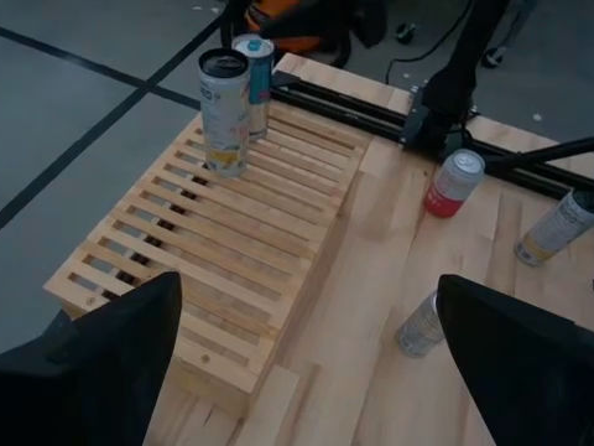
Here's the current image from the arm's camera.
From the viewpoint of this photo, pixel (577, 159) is 3 feet away.
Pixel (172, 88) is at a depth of 7 feet.
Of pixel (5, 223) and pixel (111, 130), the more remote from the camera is pixel (111, 130).
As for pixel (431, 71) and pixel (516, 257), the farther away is pixel (431, 71).
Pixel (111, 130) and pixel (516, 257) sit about 6 feet from each other.
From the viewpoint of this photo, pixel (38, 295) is 5 feet away.
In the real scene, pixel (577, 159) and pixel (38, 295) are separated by 5 feet, point to point.
